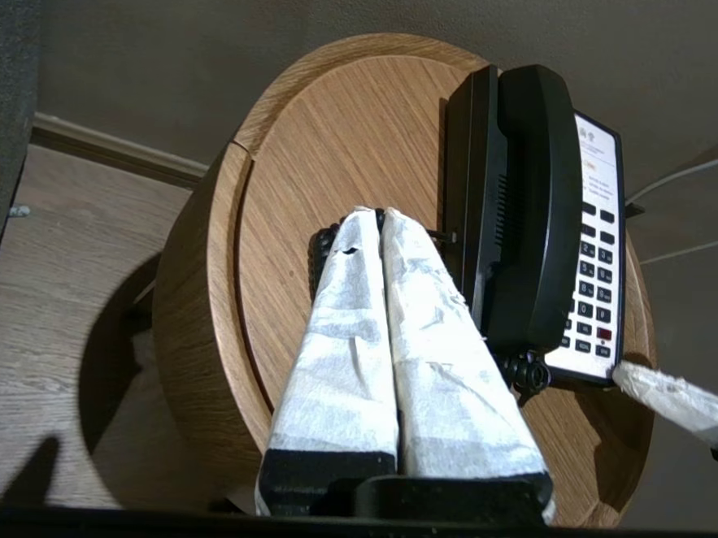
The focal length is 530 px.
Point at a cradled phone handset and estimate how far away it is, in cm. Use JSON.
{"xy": [524, 187], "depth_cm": 35.4}
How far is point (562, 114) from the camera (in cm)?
35.4
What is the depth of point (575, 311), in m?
0.378
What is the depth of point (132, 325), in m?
0.857
